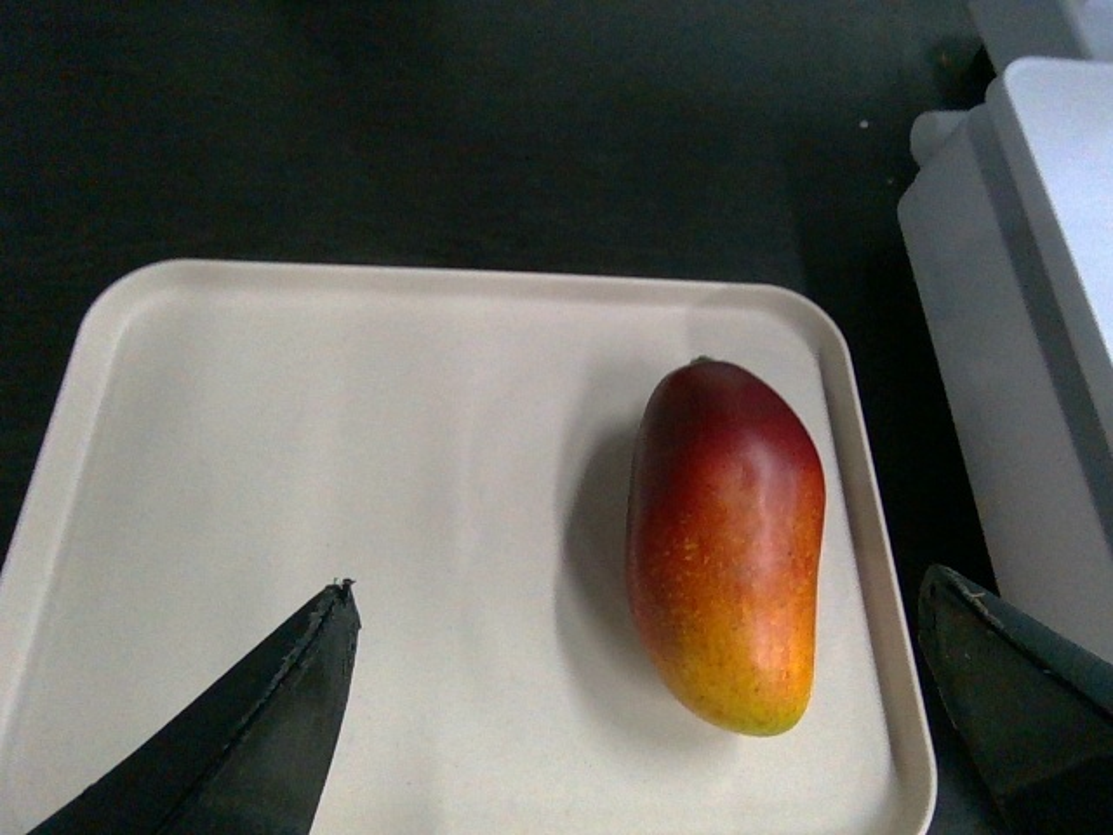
the mango @ (x=727, y=491) grasp width = 5.7 cm
the mango @ (x=727, y=491) z-depth = 20.6 cm
object length the mango @ (x=727, y=491) = 11.4 cm
